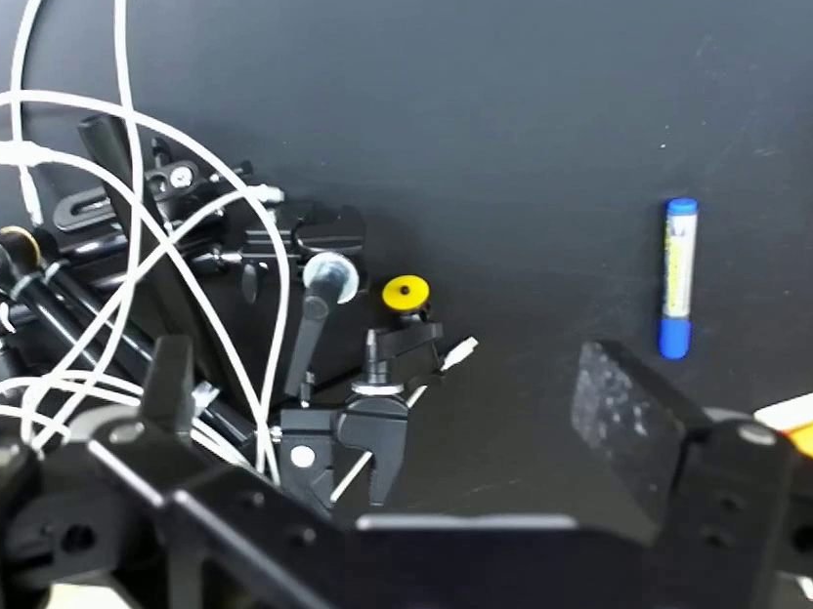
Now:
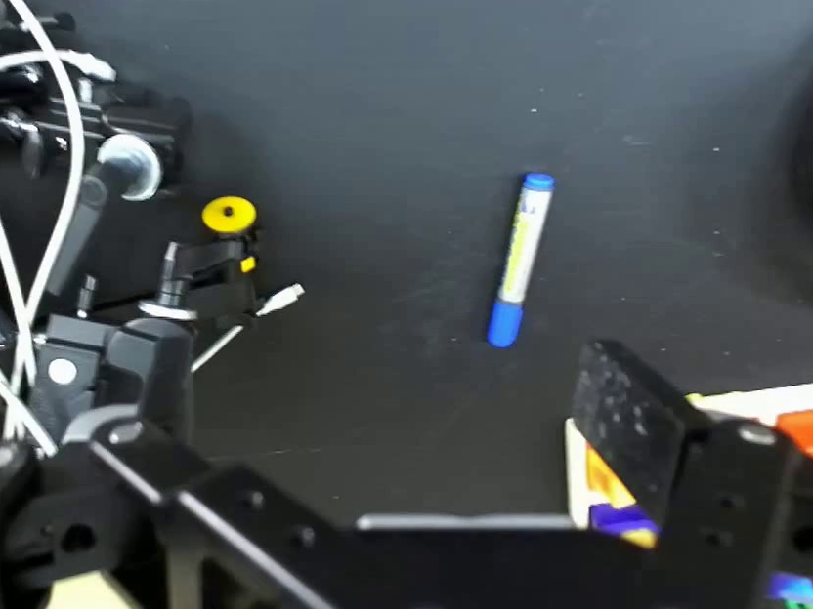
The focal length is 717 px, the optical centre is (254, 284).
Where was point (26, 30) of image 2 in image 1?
[219, 181]
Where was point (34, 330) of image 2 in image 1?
[270, 425]
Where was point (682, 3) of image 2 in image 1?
[786, 26]
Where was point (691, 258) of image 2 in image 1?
out of view
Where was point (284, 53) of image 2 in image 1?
[427, 146]
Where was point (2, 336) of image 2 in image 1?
[244, 435]
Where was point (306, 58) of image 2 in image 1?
[446, 146]
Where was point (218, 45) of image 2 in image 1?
[368, 152]
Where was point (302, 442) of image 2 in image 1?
[498, 477]
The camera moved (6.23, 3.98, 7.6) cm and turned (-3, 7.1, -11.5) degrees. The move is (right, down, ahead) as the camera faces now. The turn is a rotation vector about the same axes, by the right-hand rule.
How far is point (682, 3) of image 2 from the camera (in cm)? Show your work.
Same point in image 1: (786, 26)
Lens distortion: small
Corrected for the turn = (786, 26) rotated by (3, -7.1, 11.5) degrees = (707, 103)
Parallax in y = 103 - 3 = 100 px
Pixels from centre = 103 - 284 = -181 px
Depth = (focal length * move down - pixels from centre * move ahead) / parallax = (717 * 3.98 - (-181) * 7.6) / 100 = (2853.66 - (-1375.6)) / 100 = 4229.26 / 100 = 42.3 cm
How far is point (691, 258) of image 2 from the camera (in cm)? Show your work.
Same point in image 1: out of view, so can't triangulate
Estimated depth ~ 49.6 cm
